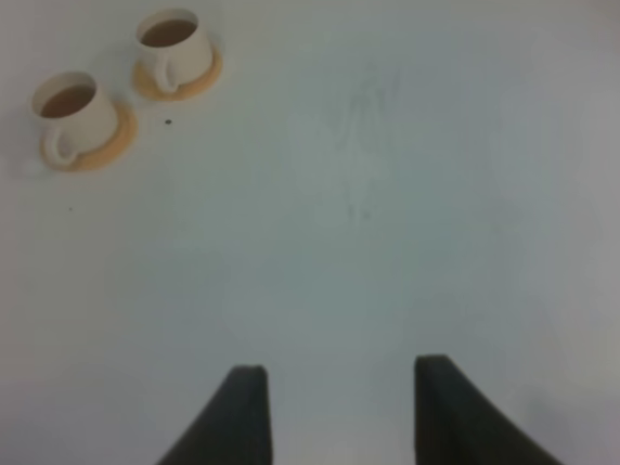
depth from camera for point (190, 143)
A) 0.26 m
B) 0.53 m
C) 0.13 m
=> B
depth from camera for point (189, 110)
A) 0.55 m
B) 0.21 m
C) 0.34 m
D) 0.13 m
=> A
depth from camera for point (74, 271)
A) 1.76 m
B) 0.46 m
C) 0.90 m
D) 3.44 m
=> B
